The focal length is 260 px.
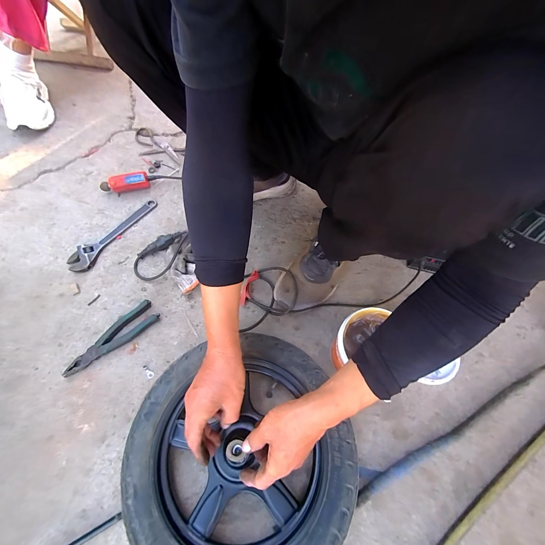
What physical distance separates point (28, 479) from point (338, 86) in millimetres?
708

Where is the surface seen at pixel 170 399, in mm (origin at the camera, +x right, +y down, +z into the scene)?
(-169, 210, 423)

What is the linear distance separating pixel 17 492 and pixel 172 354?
29.4cm

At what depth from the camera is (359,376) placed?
0.296m

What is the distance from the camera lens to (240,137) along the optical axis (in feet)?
0.959

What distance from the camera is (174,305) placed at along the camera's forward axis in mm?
549

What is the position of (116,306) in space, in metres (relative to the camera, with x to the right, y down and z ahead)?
(-0.328, 0.071, 0.540)

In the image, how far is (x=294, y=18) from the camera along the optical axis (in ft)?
0.639

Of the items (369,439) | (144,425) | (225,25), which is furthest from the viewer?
(369,439)

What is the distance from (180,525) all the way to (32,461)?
10.93 inches

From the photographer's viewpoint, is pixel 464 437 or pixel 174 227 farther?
pixel 174 227

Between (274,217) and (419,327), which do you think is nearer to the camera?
(419,327)

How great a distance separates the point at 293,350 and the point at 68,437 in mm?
411

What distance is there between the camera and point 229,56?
0.220m

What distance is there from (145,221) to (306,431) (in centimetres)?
58.6

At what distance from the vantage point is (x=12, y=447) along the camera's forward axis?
429 millimetres

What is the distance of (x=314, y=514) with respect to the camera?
35.8cm

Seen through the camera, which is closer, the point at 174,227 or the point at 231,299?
the point at 231,299

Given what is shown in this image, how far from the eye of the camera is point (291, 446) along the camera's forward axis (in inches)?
12.09

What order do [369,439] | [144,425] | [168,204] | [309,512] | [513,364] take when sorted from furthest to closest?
[168,204] > [513,364] > [369,439] > [144,425] > [309,512]

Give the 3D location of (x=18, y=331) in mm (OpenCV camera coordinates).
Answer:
(-506, 117, 511)

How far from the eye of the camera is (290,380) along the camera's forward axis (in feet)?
1.453

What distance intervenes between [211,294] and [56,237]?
1.722ft
